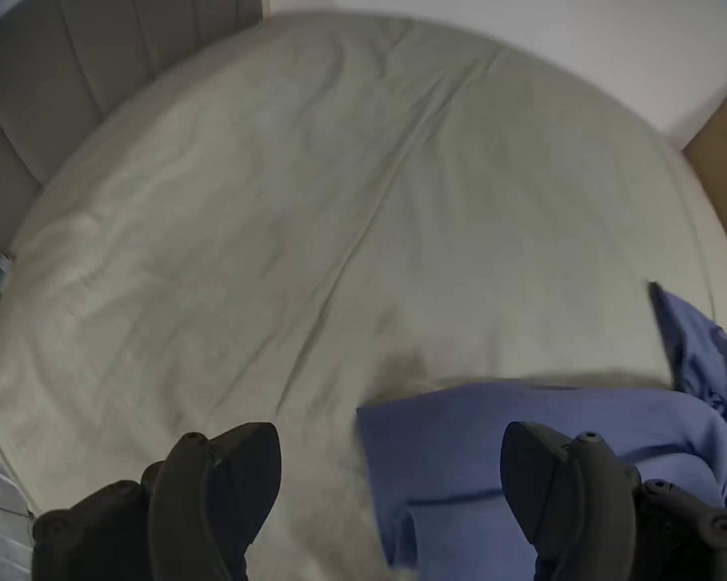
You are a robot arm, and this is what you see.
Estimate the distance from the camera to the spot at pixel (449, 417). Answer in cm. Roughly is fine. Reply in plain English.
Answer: Maybe 15 centimetres.
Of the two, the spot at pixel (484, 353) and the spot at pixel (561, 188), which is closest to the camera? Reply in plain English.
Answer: It looks like the spot at pixel (484, 353) is nearer.
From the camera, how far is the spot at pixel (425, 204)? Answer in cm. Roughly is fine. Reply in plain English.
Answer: 22 centimetres, roughly.
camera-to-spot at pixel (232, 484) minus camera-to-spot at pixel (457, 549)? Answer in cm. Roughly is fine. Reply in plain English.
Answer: Looks like -5 centimetres.
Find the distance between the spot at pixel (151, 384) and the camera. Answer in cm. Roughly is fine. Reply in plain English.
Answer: I'd estimate 15 centimetres.
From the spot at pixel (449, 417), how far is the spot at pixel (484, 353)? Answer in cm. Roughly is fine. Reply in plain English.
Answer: Roughly 5 centimetres.
